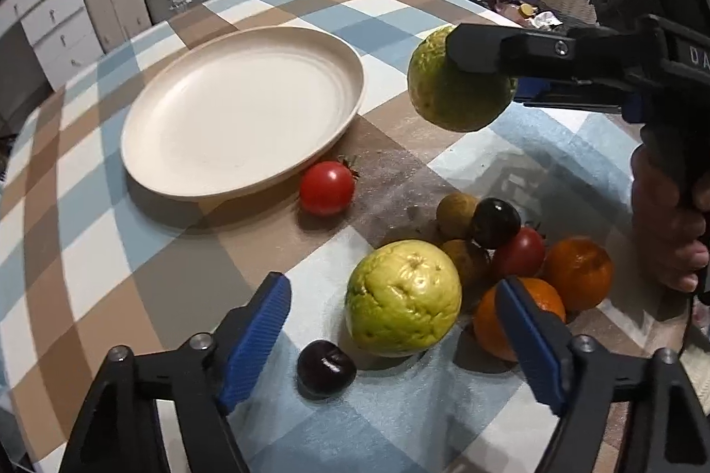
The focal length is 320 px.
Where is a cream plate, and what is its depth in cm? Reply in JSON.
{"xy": [240, 117], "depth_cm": 21.9}
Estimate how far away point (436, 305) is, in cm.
11.3
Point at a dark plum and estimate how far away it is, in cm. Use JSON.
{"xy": [326, 368], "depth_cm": 11.5}
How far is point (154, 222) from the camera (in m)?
0.17
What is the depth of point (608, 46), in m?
0.08
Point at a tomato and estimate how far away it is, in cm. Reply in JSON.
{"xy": [326, 186], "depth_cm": 16.1}
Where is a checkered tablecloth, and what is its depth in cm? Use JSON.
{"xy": [142, 241], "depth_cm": 15.8}
